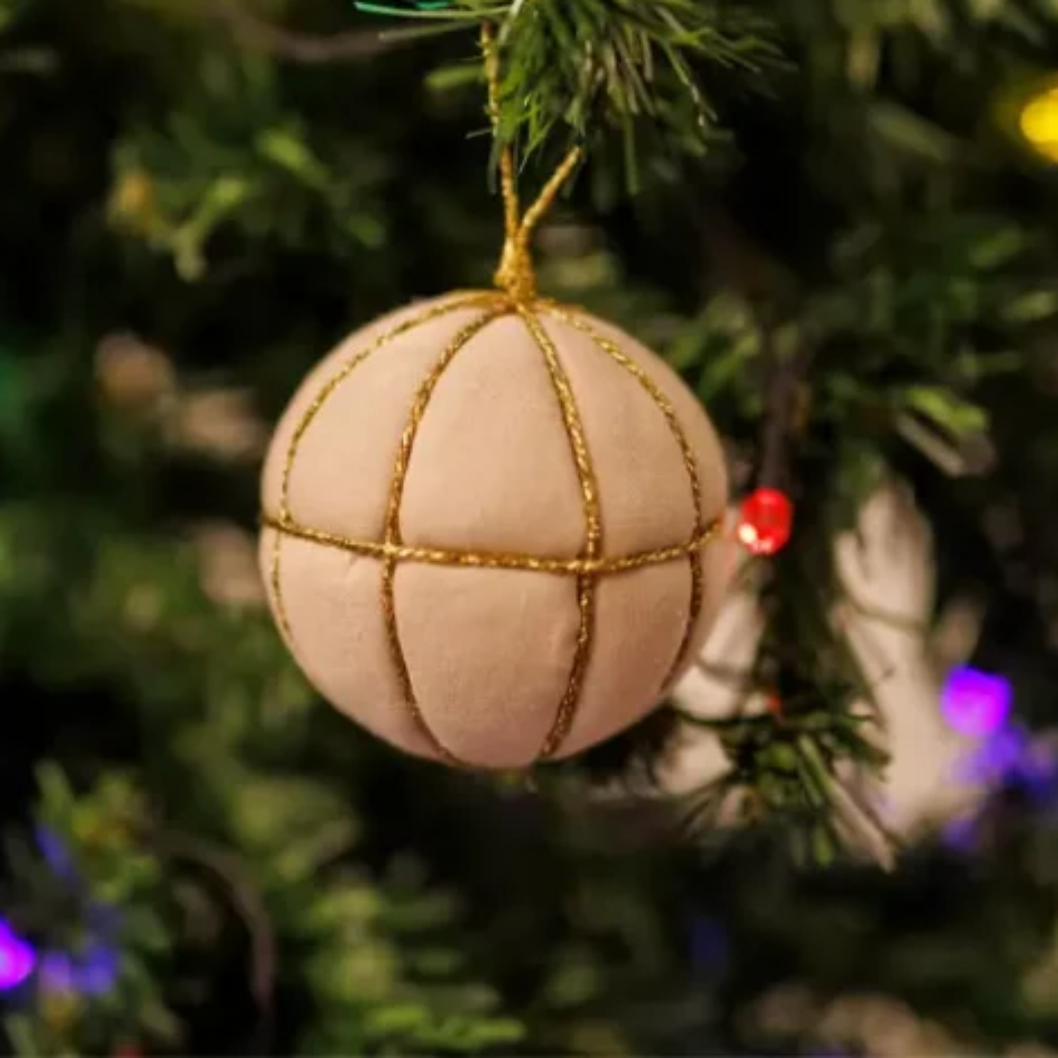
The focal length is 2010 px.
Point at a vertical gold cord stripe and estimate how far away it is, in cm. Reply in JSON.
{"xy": [397, 523], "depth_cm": 27.5}
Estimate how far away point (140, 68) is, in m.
0.398
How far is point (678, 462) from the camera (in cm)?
28.5
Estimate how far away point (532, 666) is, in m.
0.277
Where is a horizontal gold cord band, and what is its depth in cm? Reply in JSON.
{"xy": [496, 559], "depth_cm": 27.3}
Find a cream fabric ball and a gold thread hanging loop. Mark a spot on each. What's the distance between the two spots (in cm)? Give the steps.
Cream fabric ball: at (494, 530), depth ≈ 27.2 cm
Gold thread hanging loop: at (514, 211), depth ≈ 29.3 cm
Difference across the image ≈ 4.5 cm
Depth difference = 29.3 - 27.2 = 2.1 cm
Straight-line distance = sqrt(difference across the image^2 + depth difference^2) = sqrt(4.5^2 + 2.1^2) = 5.0 cm
